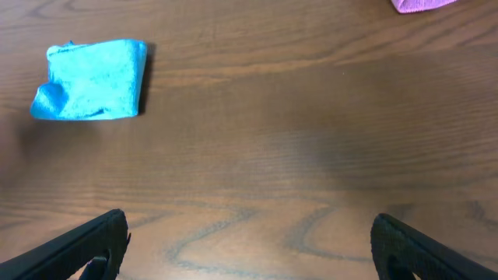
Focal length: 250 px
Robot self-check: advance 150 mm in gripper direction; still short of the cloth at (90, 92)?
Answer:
yes
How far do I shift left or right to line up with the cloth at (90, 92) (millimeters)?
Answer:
left 229 mm
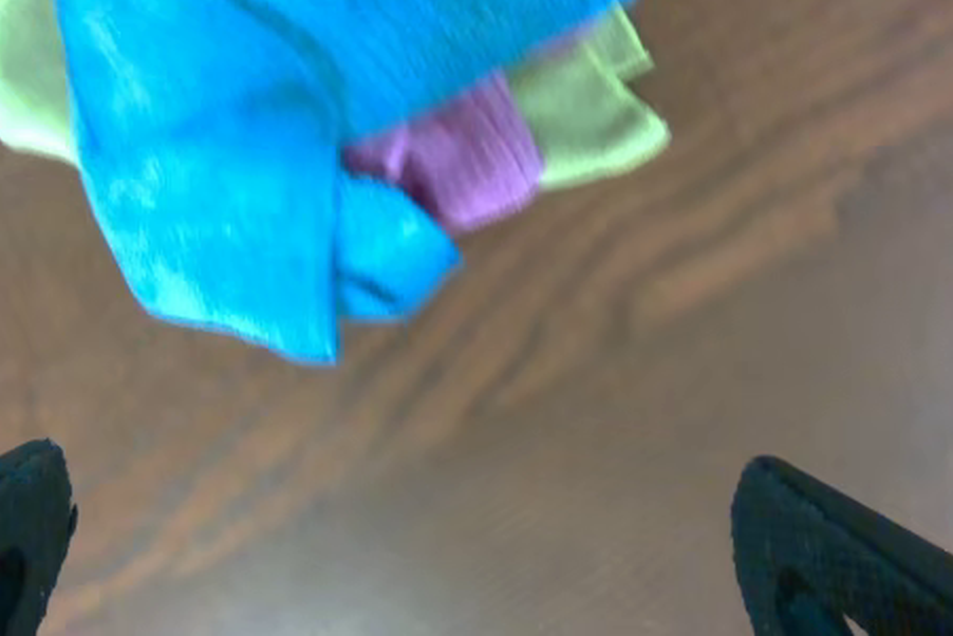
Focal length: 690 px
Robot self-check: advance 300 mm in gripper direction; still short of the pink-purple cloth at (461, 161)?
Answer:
no
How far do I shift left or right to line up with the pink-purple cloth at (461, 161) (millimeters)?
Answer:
right 22 mm
